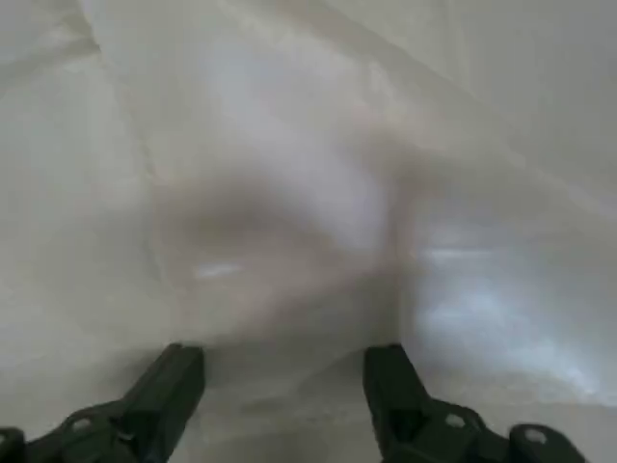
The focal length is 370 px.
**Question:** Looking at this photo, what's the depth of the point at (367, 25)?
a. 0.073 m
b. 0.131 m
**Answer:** b. 0.131 m

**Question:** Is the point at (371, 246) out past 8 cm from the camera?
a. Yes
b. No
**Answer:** a. Yes

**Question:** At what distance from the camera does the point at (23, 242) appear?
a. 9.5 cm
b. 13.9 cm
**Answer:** b. 13.9 cm

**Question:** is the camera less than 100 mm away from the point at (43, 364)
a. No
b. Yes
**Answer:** a. No

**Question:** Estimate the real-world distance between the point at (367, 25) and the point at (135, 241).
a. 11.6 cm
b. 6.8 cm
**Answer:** a. 11.6 cm

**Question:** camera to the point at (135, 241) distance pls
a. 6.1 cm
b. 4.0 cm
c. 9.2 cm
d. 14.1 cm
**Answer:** d. 14.1 cm

